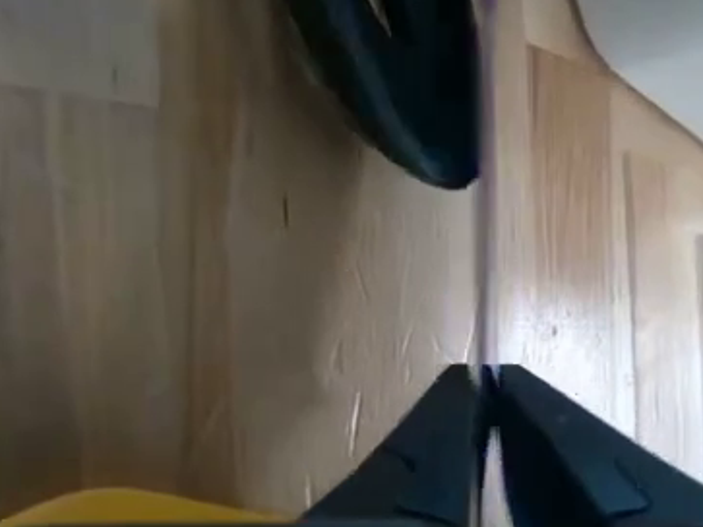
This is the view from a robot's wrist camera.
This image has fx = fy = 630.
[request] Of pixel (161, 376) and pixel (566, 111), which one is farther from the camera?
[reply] Pixel (566, 111).
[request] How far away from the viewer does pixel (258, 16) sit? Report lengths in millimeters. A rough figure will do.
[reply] 99 mm.
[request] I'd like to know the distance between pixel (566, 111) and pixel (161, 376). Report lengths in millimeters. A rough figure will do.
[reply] 117 mm.
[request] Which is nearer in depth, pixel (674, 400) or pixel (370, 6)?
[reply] Pixel (370, 6).
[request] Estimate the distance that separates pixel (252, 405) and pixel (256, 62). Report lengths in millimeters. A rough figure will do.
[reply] 52 mm.
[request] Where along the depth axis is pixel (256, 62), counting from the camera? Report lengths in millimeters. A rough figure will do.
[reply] 98 mm.
